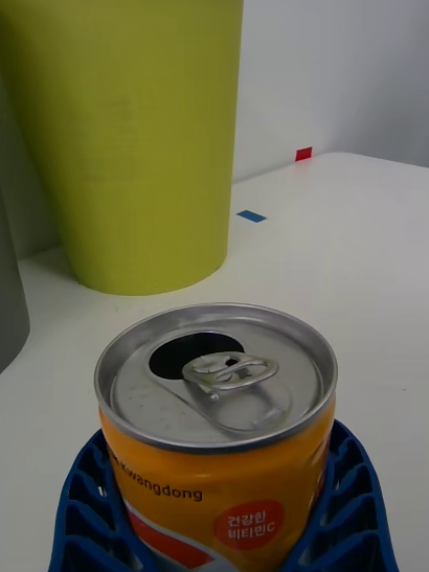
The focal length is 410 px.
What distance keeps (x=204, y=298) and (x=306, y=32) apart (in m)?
0.450

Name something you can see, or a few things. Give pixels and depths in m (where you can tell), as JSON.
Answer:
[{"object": "light green bin", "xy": [128, 127], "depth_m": 0.280}, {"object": "can", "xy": [220, 441]}]

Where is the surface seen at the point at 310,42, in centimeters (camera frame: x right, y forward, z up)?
(13.8, 58.6, 35.2)

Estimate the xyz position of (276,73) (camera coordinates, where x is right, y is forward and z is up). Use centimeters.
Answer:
(8.7, 57.1, 29.8)

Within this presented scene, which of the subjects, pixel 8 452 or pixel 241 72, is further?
pixel 241 72

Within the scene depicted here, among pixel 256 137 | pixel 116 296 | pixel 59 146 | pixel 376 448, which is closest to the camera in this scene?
pixel 376 448

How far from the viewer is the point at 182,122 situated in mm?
289

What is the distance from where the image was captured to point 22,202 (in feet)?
1.370

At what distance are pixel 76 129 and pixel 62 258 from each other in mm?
185

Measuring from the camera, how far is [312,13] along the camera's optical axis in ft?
1.855

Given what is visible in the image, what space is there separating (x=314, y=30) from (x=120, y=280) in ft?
1.574

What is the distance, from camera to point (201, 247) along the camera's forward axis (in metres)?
0.359

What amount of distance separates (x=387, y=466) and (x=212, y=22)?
0.286 m

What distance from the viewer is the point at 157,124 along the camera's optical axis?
0.928 feet

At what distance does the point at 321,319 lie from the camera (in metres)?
0.322

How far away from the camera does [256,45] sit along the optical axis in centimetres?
53.1

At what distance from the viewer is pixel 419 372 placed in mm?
266

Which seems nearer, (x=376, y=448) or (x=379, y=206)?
(x=376, y=448)
